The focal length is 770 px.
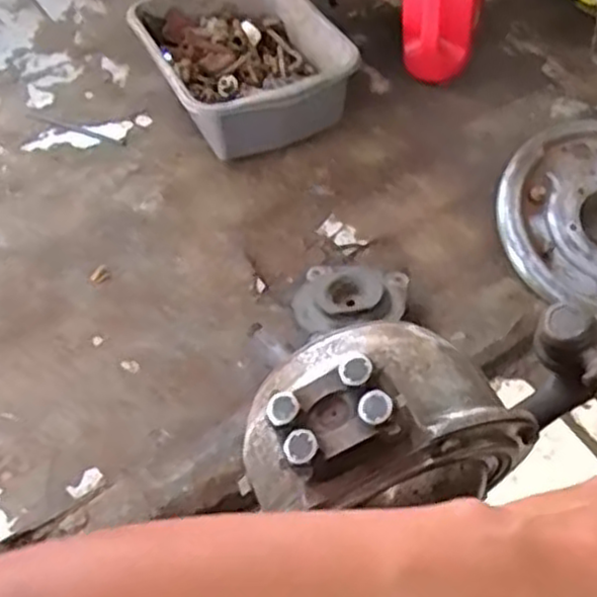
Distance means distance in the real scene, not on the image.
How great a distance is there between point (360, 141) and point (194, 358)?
42.4cm

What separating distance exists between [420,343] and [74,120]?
33.90 inches

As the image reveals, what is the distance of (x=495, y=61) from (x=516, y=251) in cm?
44.4

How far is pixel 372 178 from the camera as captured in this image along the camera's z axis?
1.10 m

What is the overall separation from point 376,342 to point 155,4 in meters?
0.87

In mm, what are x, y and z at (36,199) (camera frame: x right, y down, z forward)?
(-350, -131, 1080)

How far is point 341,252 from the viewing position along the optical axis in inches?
39.48

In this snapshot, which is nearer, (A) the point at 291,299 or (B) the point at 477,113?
(A) the point at 291,299

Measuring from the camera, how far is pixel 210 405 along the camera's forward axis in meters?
0.84

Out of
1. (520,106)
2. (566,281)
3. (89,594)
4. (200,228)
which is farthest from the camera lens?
(520,106)

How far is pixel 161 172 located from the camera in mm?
1094

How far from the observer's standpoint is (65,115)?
3.870 feet

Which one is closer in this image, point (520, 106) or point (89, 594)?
point (89, 594)

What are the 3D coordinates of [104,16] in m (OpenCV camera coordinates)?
(-0.314, -0.460, 1.323)

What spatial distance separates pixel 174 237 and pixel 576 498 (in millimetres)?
754

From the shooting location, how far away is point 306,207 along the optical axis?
3.462ft

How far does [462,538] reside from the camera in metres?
0.32

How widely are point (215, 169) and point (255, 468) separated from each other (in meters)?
0.69

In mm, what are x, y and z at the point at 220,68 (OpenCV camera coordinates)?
(-108, -322, 1114)

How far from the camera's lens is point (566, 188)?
96.4 cm

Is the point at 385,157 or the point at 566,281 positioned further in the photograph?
the point at 385,157

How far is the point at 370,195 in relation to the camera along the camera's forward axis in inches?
43.04

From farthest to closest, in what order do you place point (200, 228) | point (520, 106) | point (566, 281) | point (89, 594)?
point (520, 106) → point (200, 228) → point (566, 281) → point (89, 594)
